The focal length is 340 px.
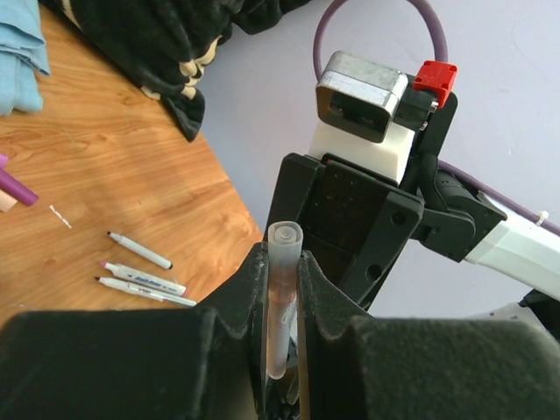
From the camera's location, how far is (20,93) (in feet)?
0.995

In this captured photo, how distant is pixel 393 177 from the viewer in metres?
0.200

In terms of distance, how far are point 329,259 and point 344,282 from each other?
0.021 meters

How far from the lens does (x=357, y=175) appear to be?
19.1 cm

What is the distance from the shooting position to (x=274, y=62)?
64.6 cm

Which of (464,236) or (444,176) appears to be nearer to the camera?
(464,236)

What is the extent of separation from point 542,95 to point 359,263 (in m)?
0.600

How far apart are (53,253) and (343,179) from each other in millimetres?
254

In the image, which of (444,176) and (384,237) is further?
(444,176)

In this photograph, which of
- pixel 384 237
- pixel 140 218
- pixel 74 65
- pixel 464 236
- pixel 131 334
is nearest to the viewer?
pixel 131 334

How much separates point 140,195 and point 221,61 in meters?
0.365

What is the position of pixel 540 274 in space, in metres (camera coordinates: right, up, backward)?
(0.246, -0.060, -0.314)

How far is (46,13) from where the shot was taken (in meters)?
0.427

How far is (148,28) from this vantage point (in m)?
0.446

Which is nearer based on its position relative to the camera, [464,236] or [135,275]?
[464,236]

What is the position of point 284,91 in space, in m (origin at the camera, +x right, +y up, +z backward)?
(0.009, 0.227, -0.658)

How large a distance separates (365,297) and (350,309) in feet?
0.439

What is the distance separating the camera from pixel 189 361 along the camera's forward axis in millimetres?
36

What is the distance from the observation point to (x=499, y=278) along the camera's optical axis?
2.201ft

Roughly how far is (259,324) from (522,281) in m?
0.338

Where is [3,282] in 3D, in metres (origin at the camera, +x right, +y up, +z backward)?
(-0.200, -0.053, -0.249)

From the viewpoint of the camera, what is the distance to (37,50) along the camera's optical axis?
0.332 m

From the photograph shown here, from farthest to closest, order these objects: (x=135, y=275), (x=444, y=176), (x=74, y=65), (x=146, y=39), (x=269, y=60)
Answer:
(x=269, y=60)
(x=146, y=39)
(x=74, y=65)
(x=135, y=275)
(x=444, y=176)
